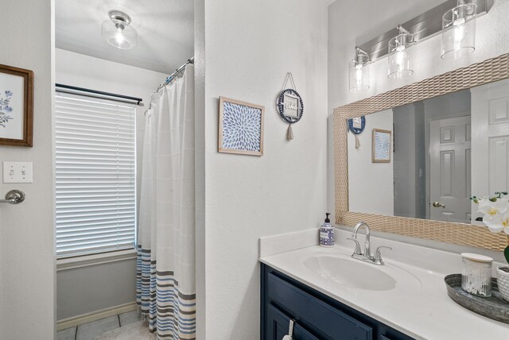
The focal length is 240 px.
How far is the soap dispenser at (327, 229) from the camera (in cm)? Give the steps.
Endpoints: (326, 212), (326, 246)
Actual size ≈ 22.3 cm
Size in pixels = 246 − 212 = 34 px
Depth = focal length × actual size / size in pixels = 240 × 22.3 / 34 = 157.4 cm
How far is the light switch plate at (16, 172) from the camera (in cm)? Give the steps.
Endpoints: (2, 172), (33, 172)
Actual size ≈ 14.7 cm
Size in pixels = 33 − 2 = 31 px
Depth = focal length × actual size / size in pixels = 240 × 14.7 / 31 = 113.8 cm
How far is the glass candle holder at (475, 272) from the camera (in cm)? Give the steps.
Endpoints: (476, 253), (476, 295)
Actual size ≈ 15.1 cm
Size in pixels = 295 − 253 = 42 px
Depth = focal length × actual size / size in pixels = 240 × 15.1 / 42 = 86.3 cm
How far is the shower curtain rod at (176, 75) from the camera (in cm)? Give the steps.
Endpoints: (155, 92), (194, 59)
Actual size ≈ 35.8 cm
Size in pixels = √((194 − 155)² + (92 − 59)²) = 51 px
Depth = focal length × actual size / size in pixels = 240 × 35.8 / 51 = 168.5 cm
